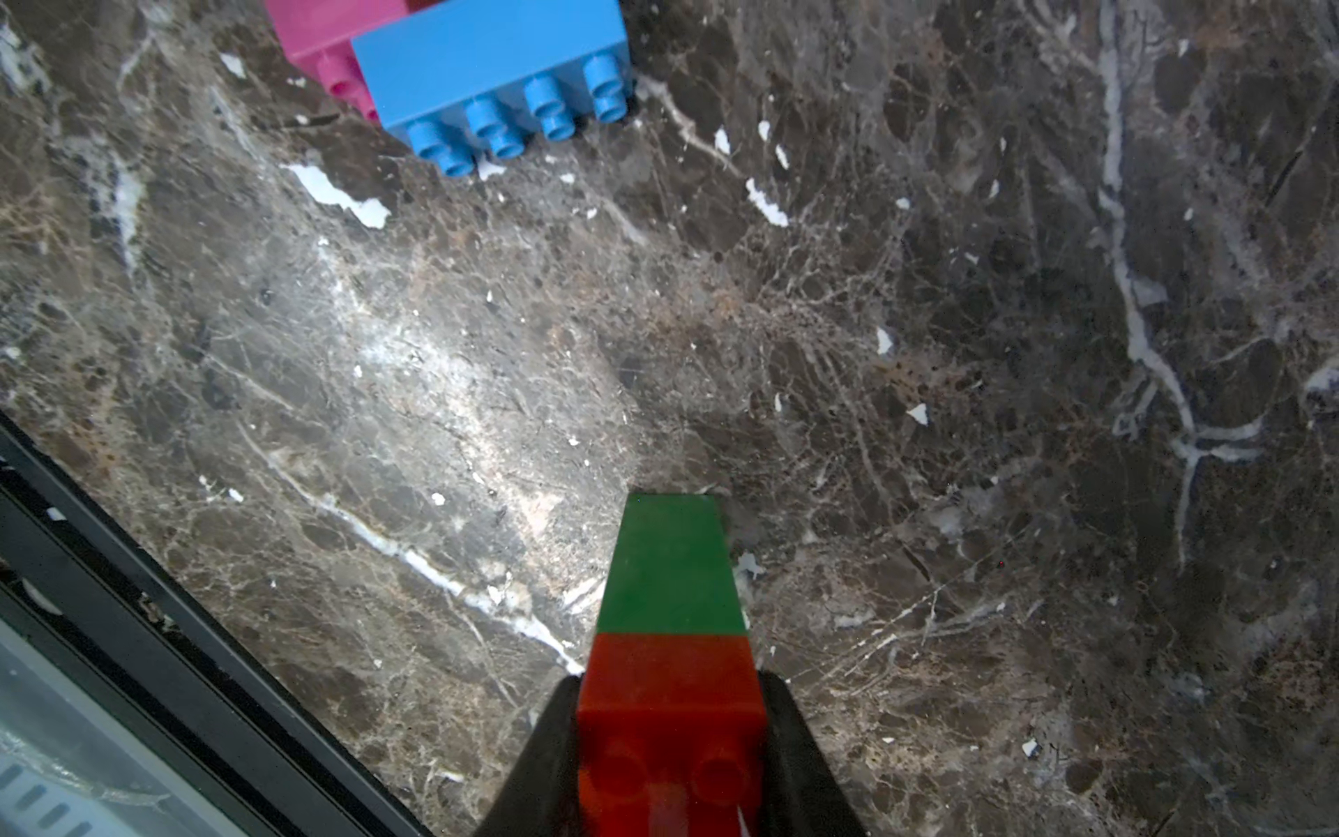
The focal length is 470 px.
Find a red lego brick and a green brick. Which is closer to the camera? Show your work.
Red lego brick: at (671, 713), depth ≈ 7.7 cm
Green brick: at (671, 579), depth ≈ 11.6 cm
Compare the depths: 7.7 < 11.6
Answer: red lego brick
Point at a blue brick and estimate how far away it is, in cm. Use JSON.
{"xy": [481, 74], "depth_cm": 11.3}
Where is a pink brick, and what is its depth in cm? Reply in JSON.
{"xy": [309, 36], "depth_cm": 11.1}
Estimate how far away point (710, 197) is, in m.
0.149
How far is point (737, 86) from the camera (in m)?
0.143
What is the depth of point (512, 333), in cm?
15.6
